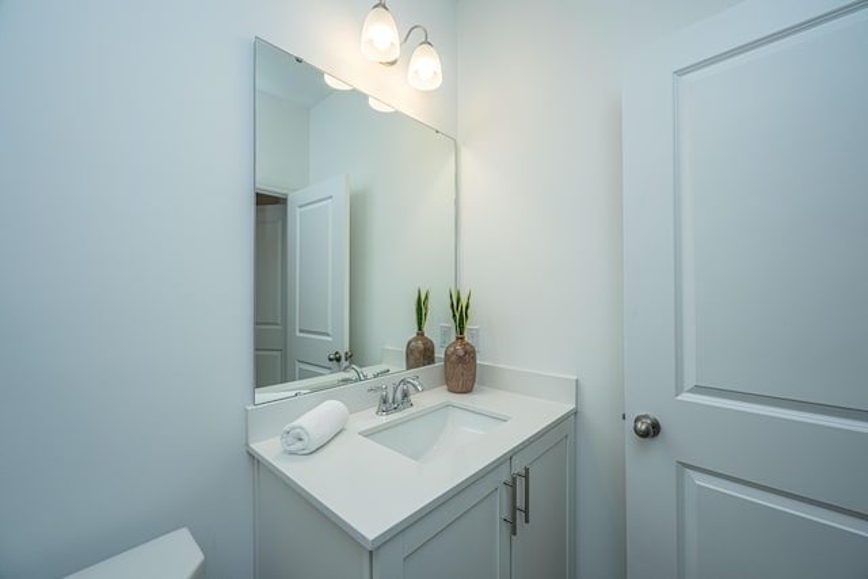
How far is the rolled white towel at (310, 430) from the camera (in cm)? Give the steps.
Endpoints: (282, 451), (348, 408)
Physical size ≈ 20.2 cm
Apparent size = sqrt((348 - 282)^2 + (451 - 408)^2) = 79 px
Focal length ≈ 350 px
Depth = focal length * physical size / apparent size = 350 * 20.2 / 79 = 89.5 cm
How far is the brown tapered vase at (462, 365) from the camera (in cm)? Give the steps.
Endpoints: (460, 336), (460, 394)
Physical size ≈ 23.5 cm
Apparent size = 394 - 336 = 58 px
Depth = focal length * physical size / apparent size = 350 * 23.5 / 58 = 141.8 cm
